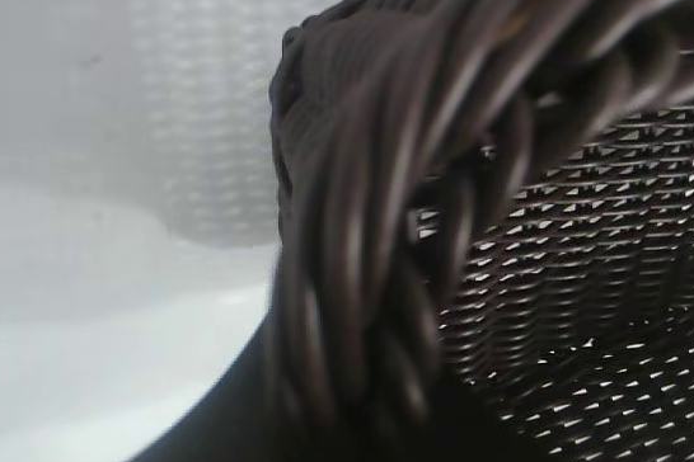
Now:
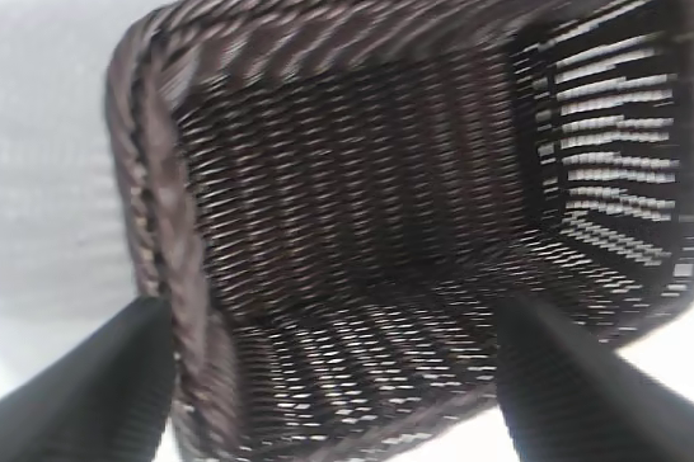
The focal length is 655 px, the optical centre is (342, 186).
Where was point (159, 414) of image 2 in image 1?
on the gripper
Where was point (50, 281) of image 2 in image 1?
[18, 116]
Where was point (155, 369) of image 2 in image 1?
on the gripper
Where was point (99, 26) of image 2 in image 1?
out of view
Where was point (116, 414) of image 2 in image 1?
on the gripper
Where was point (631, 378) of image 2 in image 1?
on the gripper
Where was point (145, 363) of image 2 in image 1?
on the gripper
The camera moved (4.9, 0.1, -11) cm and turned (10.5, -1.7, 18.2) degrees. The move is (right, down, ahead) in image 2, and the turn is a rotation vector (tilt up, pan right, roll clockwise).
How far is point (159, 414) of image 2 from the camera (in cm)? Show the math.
Same point in image 1: it moves with the camera, so can't triangulate
Depth ≈ 11.0 cm
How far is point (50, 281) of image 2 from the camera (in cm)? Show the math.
Same point in image 1: (18, 116)
Lens distortion: small
Without the rotation = (18, 116) rotated by (-10.5, 1.7, -18.2) degrees = (51, 336)
Disparity in y = 336 − 281 = 55 px
Pixels from centre = 336 − 186 = 150 px
Depth = (focal length × move down − pixels from centre × move ahead) / disparity = (655 × 0.1 − 150 × (-11)) / 55 = (65.5 − (-1650)) / 55 = 1715.5 / 55 = 31.2 cm
